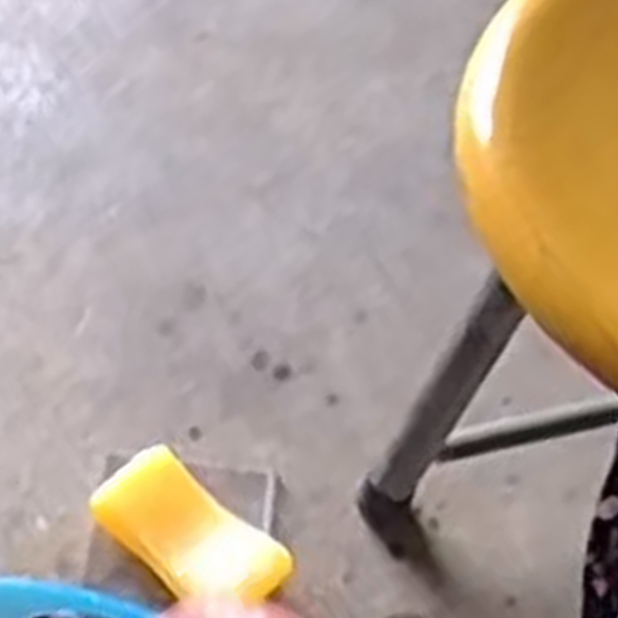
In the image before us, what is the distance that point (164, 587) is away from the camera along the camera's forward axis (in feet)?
2.71

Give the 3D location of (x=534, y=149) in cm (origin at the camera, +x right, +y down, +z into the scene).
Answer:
(9.7, -6.9, 64.8)

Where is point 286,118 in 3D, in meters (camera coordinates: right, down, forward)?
(-0.016, -0.135, 1.042)

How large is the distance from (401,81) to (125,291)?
28.4 cm

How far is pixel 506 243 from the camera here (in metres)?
0.63

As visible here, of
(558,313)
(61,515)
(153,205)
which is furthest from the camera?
(153,205)

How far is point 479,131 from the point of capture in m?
0.65

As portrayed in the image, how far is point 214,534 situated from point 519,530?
0.578ft

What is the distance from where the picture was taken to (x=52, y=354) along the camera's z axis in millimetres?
905

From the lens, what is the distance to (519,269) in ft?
2.05

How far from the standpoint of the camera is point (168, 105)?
1.03 metres

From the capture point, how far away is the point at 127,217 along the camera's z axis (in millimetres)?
969

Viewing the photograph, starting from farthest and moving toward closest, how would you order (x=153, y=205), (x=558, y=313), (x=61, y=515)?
(x=153, y=205), (x=61, y=515), (x=558, y=313)

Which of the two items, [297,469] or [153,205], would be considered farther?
[153,205]

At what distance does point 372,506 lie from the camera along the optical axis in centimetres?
85.0

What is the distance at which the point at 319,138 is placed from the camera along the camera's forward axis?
104.1 centimetres

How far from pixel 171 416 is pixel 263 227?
0.483 ft

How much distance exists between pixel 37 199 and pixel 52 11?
0.608 ft

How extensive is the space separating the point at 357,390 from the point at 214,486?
0.356 feet

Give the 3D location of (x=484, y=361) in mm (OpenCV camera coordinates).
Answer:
(85, 25, 744)

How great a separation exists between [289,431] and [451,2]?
401 mm

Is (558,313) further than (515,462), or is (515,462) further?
(515,462)

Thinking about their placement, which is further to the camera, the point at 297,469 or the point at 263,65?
the point at 263,65
